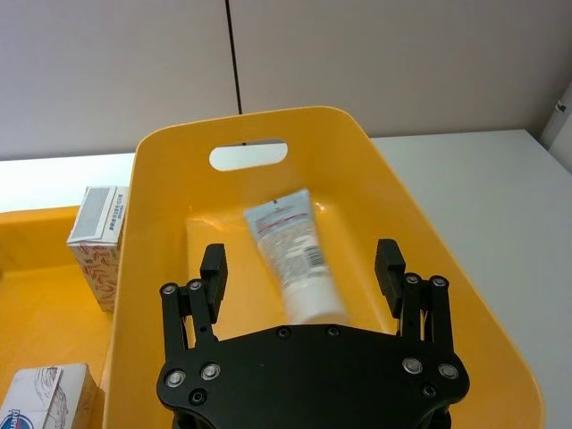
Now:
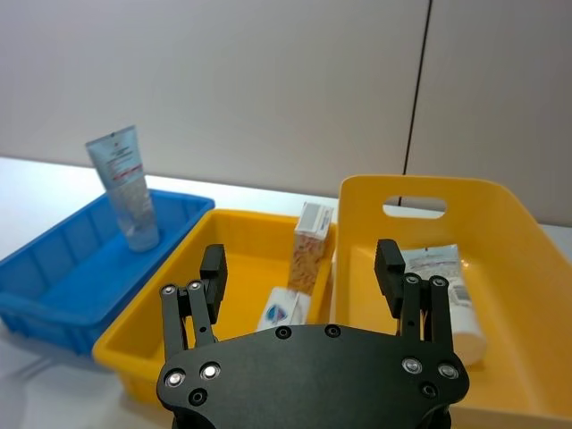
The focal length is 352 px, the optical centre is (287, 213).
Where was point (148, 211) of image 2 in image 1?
out of view
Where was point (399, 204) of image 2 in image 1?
[242, 142]
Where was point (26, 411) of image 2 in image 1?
out of view
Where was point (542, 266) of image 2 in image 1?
[396, 212]
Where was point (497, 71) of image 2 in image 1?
out of view
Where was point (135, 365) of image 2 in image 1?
out of view
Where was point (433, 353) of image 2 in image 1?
on the gripper
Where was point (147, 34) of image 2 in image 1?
out of view
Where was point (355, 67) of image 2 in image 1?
out of view
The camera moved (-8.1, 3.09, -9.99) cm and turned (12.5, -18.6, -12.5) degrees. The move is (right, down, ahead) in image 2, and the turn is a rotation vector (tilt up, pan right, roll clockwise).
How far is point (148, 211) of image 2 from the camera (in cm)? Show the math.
In image 1: out of view, so can't triangulate
Depth ≈ 48.6 cm
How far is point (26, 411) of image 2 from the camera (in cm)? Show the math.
In image 1: out of view, so can't triangulate
Depth ≈ 32.8 cm
